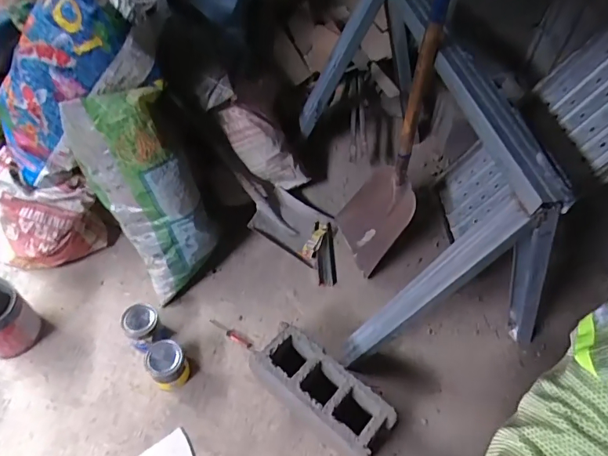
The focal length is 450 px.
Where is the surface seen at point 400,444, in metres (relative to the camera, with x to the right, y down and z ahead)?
(0.263, 0.590, 1.228)

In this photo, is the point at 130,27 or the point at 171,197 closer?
the point at 130,27

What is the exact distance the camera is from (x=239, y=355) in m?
1.364

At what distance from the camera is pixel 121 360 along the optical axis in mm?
1342

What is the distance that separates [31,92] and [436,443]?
4.771 feet

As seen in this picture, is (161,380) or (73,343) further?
(73,343)

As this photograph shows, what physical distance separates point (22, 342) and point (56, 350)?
0.303ft

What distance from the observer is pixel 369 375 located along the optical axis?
132.2 centimetres

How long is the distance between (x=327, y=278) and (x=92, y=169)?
0.803 meters

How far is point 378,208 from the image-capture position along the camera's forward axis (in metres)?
1.522

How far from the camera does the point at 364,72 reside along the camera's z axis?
1805mm

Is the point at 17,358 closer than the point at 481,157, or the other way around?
the point at 17,358

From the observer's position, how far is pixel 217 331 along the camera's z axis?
139.8cm

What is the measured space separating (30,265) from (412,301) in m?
1.224

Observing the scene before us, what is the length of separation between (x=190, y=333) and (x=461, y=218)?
0.982 meters

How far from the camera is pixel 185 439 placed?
1231 mm

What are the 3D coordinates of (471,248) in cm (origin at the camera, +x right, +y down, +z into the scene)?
(34.4, 4.3, 92.7)

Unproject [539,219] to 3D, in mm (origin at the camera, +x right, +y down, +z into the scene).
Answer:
(447, -16, 856)

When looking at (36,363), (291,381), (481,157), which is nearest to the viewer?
(291,381)

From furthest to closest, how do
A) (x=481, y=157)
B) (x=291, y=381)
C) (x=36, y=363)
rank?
(x=481, y=157)
(x=36, y=363)
(x=291, y=381)

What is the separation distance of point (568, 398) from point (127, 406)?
1.231 meters

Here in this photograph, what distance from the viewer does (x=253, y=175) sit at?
5.328 ft

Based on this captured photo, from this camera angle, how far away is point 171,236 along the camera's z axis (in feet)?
4.498
